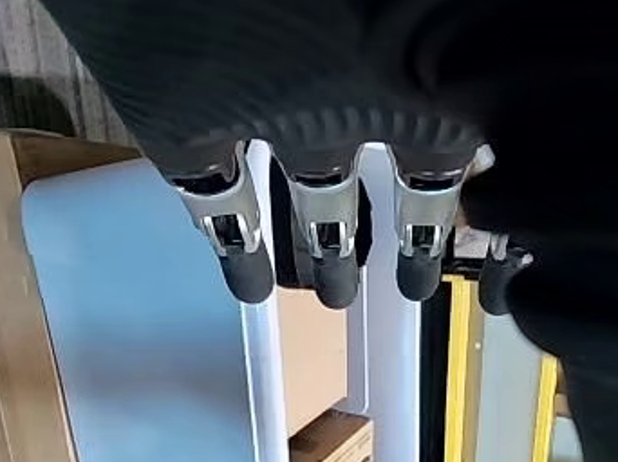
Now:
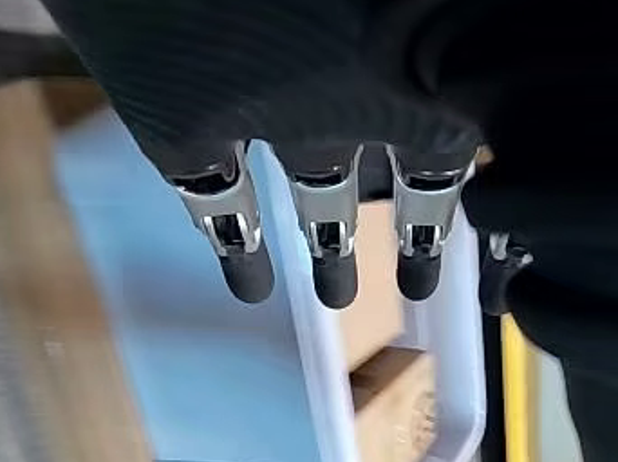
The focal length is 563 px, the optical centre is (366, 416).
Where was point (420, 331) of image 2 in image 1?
[362, 395]
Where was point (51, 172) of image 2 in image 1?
[14, 218]
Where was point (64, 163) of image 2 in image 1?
[29, 213]
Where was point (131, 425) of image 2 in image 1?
out of view
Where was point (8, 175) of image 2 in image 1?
out of view
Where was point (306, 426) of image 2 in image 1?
out of view
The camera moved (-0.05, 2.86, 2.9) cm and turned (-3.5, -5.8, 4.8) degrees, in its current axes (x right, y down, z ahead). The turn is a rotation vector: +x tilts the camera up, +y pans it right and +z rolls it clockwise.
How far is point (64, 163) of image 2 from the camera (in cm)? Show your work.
In image 1: (29, 213)
Lens distortion: small
With the camera's turn undone = (29, 213) rotated by (3.5, 5.8, -4.8) degrees = (80, 212)
Shift in y = 212 - 163 = 49 px
Pixels from centre = 212 - 416 = -204 px
Depth = (focal length × move down - pixels from centre × move ahead) / shift = (563 × 2.86 - (-204) × 2.9) / 49 = (1610.18 - (-591.6)) / 49 = 2201.78 / 49 = 44.9 cm
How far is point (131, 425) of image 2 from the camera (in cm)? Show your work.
In image 1: out of view, so can't triangulate
Estimated depth ≈ 55.8 cm
